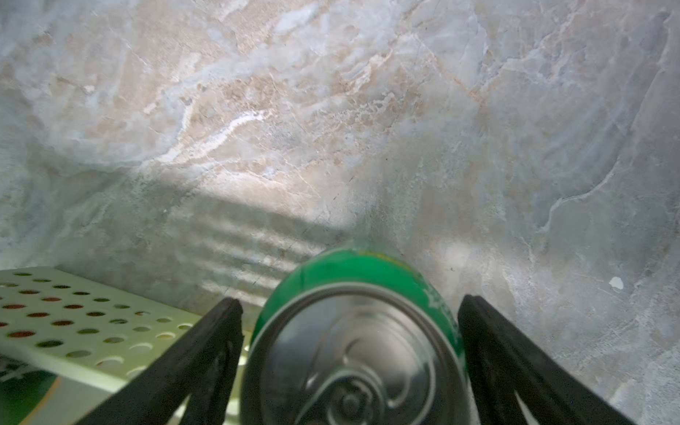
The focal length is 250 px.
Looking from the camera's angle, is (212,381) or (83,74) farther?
(83,74)

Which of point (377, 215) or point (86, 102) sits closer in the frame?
point (377, 215)

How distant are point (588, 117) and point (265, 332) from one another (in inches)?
9.47

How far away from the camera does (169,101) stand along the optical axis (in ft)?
0.633

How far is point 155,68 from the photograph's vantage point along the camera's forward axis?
0.648ft

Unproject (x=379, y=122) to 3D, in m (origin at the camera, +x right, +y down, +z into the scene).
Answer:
(0.029, -0.062, 0.179)

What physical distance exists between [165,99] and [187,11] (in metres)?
0.073

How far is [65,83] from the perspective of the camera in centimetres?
20.2

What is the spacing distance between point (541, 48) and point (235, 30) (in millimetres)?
236

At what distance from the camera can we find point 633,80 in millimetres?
169

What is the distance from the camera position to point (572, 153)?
16.7 centimetres

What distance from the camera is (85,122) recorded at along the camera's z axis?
19.6 cm

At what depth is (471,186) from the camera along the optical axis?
0.169 metres

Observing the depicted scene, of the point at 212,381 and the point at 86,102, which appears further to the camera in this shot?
the point at 86,102

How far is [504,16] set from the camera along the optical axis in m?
0.181

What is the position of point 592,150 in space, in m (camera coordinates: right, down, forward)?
(0.177, -0.041, 0.166)

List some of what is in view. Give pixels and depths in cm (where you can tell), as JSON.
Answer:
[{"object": "desk", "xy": [333, 105], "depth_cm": 18.3}, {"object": "green can", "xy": [351, 354]}]

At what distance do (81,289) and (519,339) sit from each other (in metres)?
0.242
